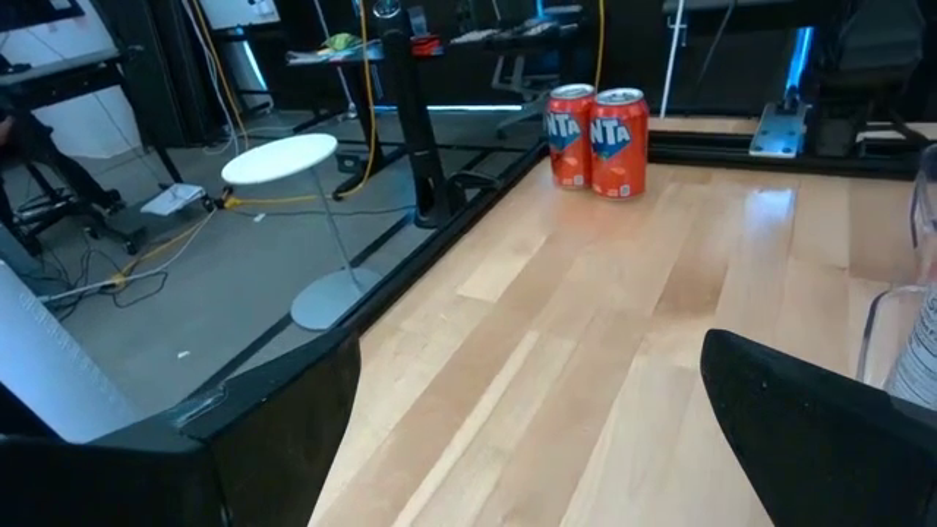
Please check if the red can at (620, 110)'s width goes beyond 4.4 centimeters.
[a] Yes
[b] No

a

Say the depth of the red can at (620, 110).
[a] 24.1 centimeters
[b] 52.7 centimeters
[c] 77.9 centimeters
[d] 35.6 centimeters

b

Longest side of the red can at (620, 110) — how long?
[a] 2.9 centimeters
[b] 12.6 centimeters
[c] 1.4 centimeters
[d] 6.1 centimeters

b

